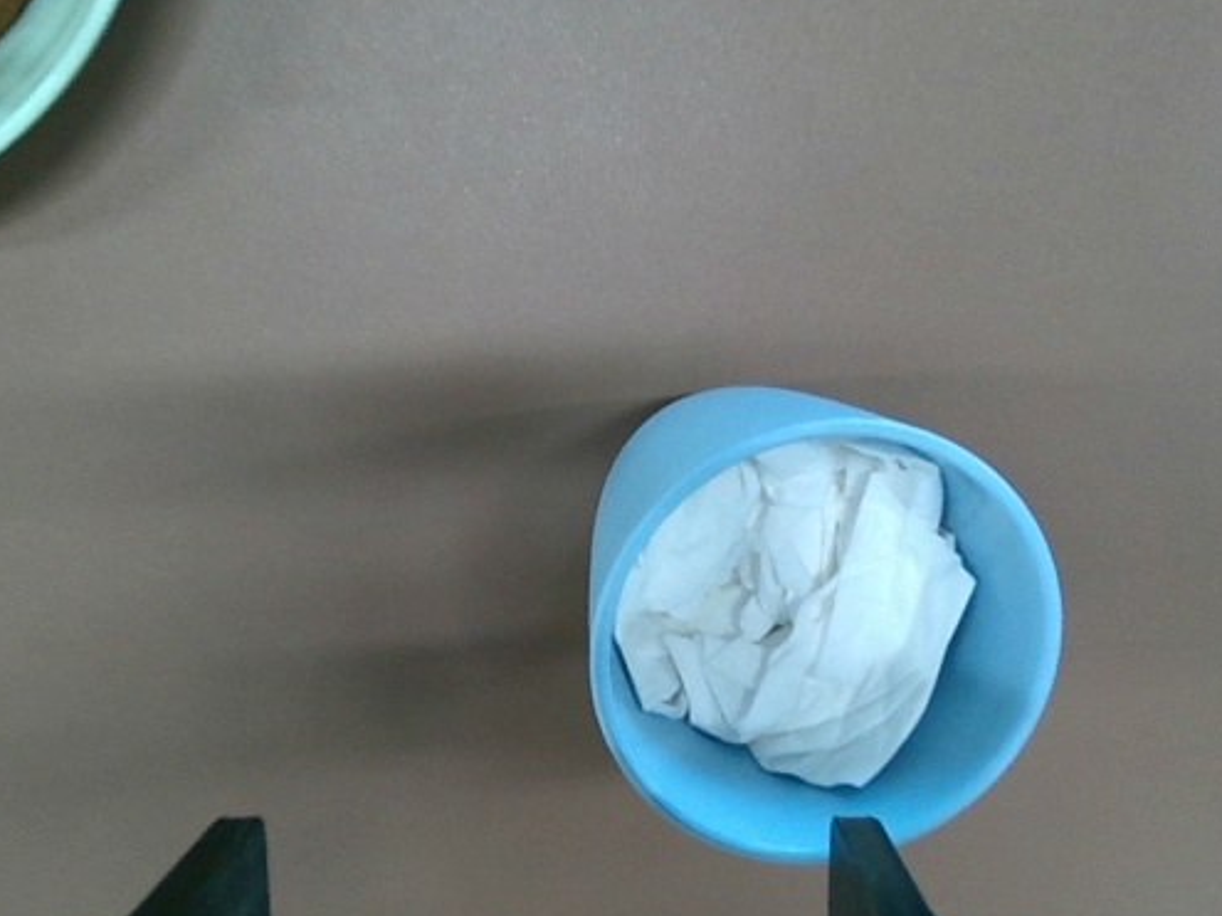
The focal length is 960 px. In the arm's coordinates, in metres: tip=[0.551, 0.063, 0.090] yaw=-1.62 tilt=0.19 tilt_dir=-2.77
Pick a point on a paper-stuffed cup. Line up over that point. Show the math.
Paper-stuffed cup: pixel (704, 781)
Spot straight below the gripper: (542, 611)
Gap right in the image ≈ 0.029 m
Gap up in the image ≈ 0.000 m
Image right, in the arm's axes = (cos(yaw), sin(yaw)) = (cos(-1.62), sin(-1.62)) = (-0.049, -0.999)
Image up, in the arm's axes = (-sin(yaw), cos(yaw)) = (0.999, -0.049)
Move = gap right × image right + gap up × image up = 0.029 × (-0.049, -0.999) + 0.000 × (0.999, -0.049) = (-0.001, -0.029) m
Goal = tip + move = (0.551, 0.063) + (-0.001, -0.029) = (0.550, 0.034) m
Distance to move = √((-0.001)² + (-0.029)²) = 0.029 m
Already lined up (within 0.02 m)? 0.029 ≥ 0.02, so no
